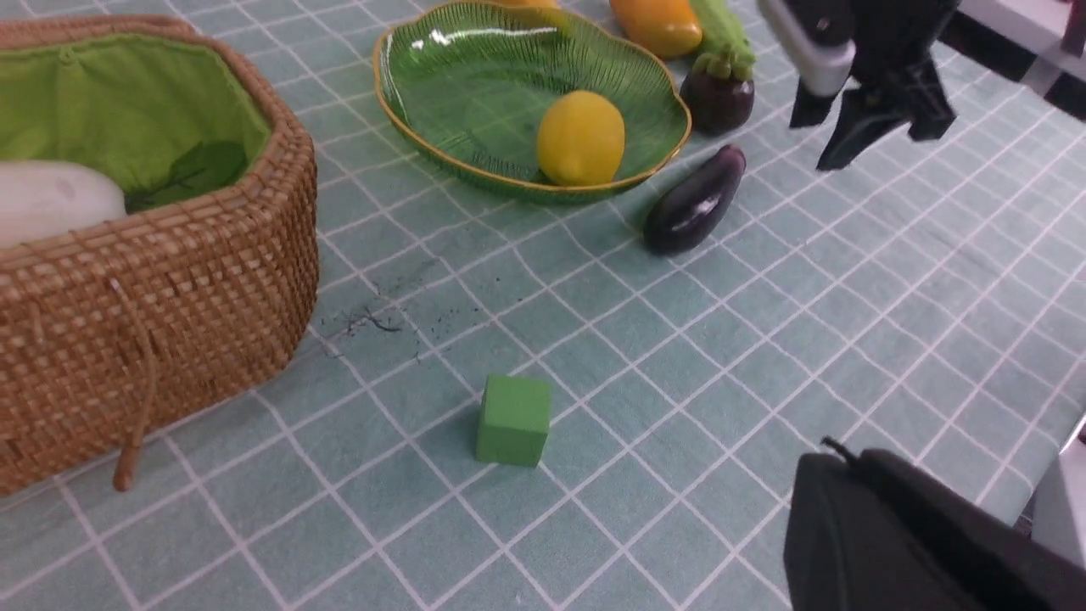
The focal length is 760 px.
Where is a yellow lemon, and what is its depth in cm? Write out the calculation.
Pixel: (582, 128)
Endpoints: (580, 90), (580, 186)
Span in pixels = 186 - 90 = 96 px
Physical span ≈ 6.9 cm
Depth = focal length · physical span / span in pixels = 760 · 6.9 / 96 = 54.6 cm
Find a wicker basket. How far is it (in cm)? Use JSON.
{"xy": [156, 302], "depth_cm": 32.9}
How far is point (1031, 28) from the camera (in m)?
1.050
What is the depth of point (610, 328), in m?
0.528
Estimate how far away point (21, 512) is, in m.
0.366
